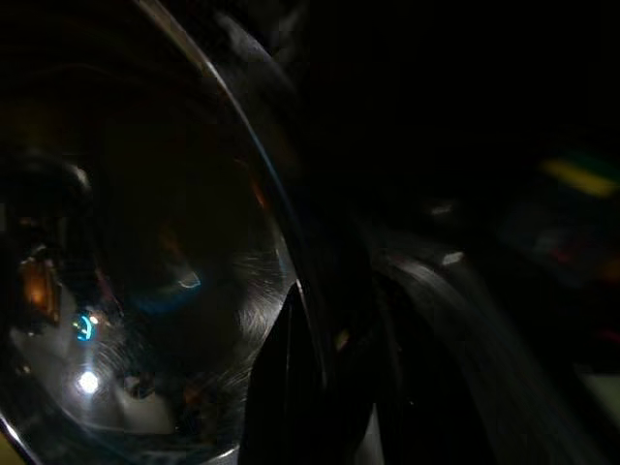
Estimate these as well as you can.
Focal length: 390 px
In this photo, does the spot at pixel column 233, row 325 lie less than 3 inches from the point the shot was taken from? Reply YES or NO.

NO

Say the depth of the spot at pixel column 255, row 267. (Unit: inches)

4.4 inches

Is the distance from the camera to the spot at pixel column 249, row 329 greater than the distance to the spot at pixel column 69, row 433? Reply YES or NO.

NO

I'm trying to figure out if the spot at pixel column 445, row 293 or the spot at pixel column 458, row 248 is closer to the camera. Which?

the spot at pixel column 445, row 293

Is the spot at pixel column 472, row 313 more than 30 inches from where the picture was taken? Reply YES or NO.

NO

